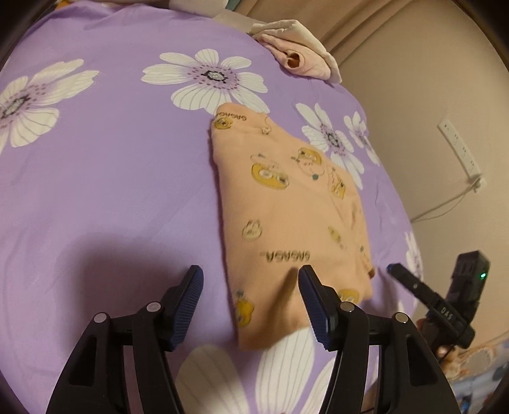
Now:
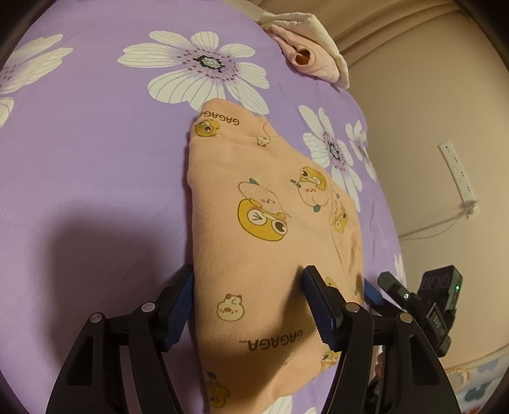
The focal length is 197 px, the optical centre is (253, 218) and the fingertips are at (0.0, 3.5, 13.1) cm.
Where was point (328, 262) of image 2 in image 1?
[328, 218]
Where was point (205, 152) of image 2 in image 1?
[224, 139]
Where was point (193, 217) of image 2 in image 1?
[220, 182]
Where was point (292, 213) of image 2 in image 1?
[293, 178]
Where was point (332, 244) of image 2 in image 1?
[332, 205]
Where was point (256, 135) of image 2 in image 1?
[260, 126]
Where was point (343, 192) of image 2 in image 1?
[342, 170]
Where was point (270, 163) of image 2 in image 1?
[273, 145]
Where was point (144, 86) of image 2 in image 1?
[168, 98]
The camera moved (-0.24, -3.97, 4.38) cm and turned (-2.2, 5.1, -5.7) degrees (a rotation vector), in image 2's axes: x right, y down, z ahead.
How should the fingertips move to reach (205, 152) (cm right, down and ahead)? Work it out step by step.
Match in image 1: (224, 139)
Lens distortion: too large to triangulate
Estimated depth ≈ 12.4 cm
Right of the camera ≈ -3.3 cm
Down from the camera ≈ -4.4 cm
From the fingertips = (right, down, depth) - fingertips = (-3.3, -4.4, 12.4) - (0.0, 3.5, 13.1) = (-3.3, -7.9, -0.7) cm
Between the fingers? no
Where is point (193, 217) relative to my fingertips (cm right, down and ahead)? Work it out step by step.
Match in image 1: (220, 182)
Lens distortion: small
Without the rotation = (220, 182) rotated by (2.2, -5.1, 5.7) degrees = (206, 169)
Parallax in y = 169 - 217 = -48 px
Pixels from centre = 169 - 218 = -49 px
Depth = (focal length · move down - pixels from centre · move ahead) / parallax = (197 · (-3.97) - (-49) · 4.38) / (-48) = (-782.09 - (-214.62)) / (-48) = -567.47 / (-48) = 11.8 cm
Right of the camera = (x - centre x) · depth / focal length = (193 - 253) · 11.8 / 197 = -3.6 cm
Down from the camera = (y - centre y) · depth / focal length = (217 - 218) · 11.8 / 197 = -0.1 cm
From the fingertips = (right, down, depth) - fingertips = (-3.6, -0.1, 11.8) - (0.0, 3.5, 13.1) = (-3.6, -3.6, -1.3) cm
Between the fingers? no
